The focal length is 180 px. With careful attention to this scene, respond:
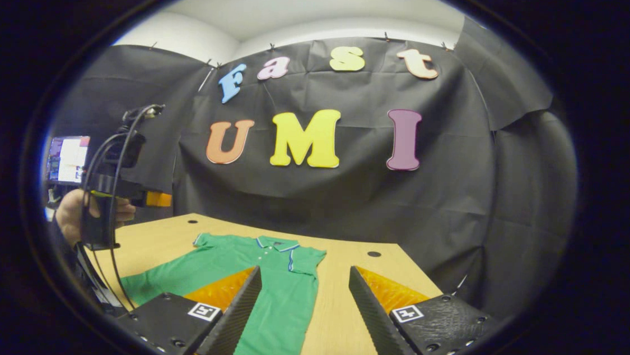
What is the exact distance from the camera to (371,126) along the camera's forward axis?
744 mm

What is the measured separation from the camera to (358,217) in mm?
777

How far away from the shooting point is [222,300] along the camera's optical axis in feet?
0.232

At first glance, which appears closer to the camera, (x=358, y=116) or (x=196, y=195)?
(x=358, y=116)

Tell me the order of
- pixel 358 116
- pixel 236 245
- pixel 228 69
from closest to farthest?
pixel 236 245 → pixel 358 116 → pixel 228 69

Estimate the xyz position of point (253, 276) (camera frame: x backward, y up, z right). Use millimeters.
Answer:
(-113, -86, -48)

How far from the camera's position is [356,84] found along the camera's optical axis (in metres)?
0.790

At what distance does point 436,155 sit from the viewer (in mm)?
651

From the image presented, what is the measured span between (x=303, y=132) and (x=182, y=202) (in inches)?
37.17

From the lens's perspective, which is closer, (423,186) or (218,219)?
(423,186)

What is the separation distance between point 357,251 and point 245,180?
677 millimetres

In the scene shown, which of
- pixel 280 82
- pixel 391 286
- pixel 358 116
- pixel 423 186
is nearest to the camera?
pixel 391 286

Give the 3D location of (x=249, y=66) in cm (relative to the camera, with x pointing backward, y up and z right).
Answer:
(-102.2, 95.3, -46.9)

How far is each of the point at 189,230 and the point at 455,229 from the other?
1.171 metres

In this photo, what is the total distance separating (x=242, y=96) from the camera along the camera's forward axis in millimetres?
990

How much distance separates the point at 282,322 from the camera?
0.233 m

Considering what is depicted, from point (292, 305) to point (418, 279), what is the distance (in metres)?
0.378

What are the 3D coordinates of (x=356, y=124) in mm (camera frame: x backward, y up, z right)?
(-767, 273, 188)

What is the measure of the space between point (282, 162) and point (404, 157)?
568 millimetres

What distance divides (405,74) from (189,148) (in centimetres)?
138.3

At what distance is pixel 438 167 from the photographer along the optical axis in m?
0.645

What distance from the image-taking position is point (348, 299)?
0.326 meters

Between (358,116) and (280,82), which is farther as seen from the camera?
(280,82)
